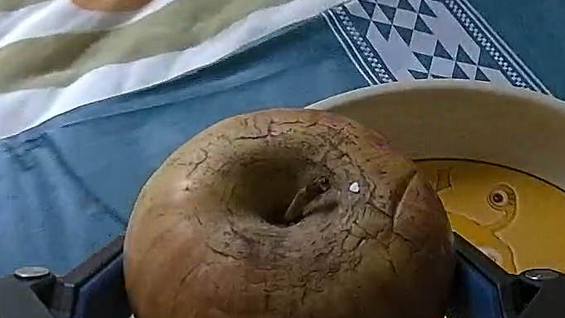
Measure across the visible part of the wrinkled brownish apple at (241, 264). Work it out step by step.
Actual size ~ 6.4 cm
Edge pixels: (124, 264), (454, 264)
Apparent size = 454 - 124 = 330 px
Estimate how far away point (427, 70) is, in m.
0.287
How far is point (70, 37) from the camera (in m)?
0.620
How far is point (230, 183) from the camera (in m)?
0.120
